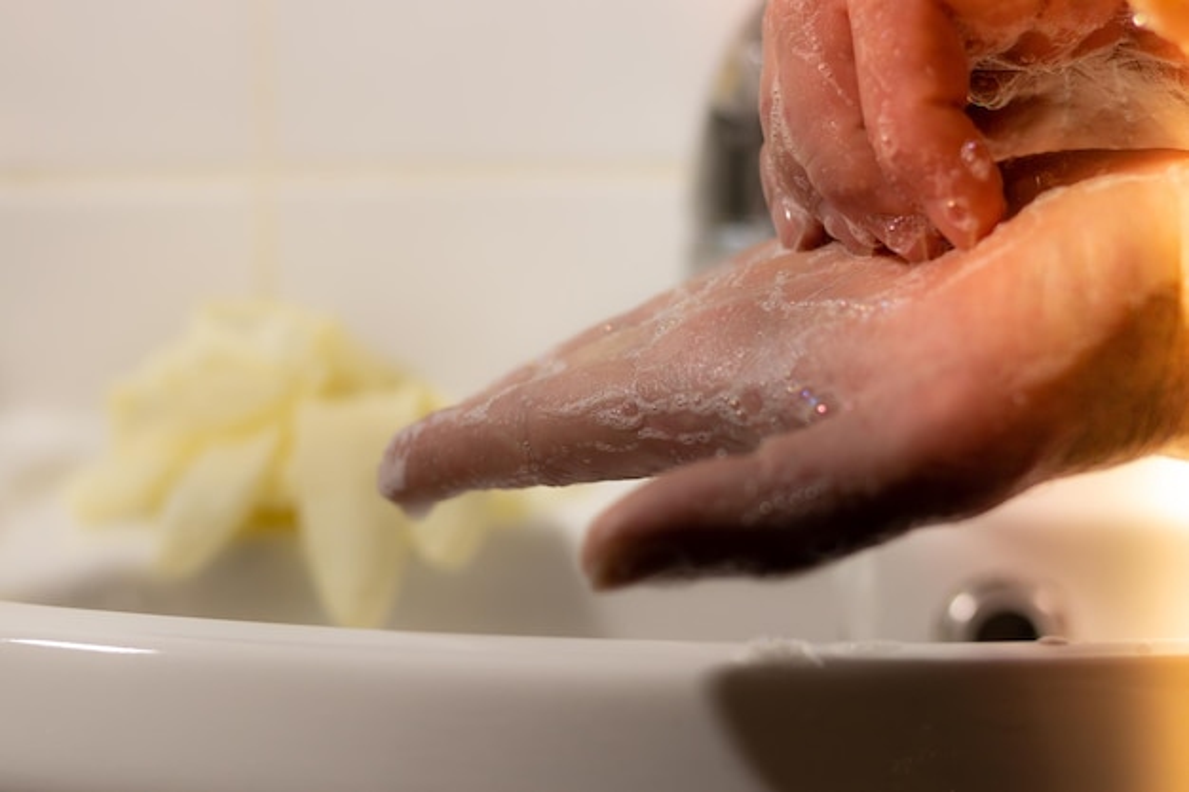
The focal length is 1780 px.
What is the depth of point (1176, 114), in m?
0.291
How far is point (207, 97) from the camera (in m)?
0.569
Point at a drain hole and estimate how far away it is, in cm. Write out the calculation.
Pixel: (1003, 612)
Edges: (943, 616), (1064, 608)
Span in pixels = sqrt((1064 - 943)^2 + (616 - 608)^2) = 121 px
Real span: about 3.0 cm
Depth = focal length * real span / span in pixels = 1780 * 3.0 / 121 = 44.1 cm
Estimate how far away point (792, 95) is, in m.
0.294
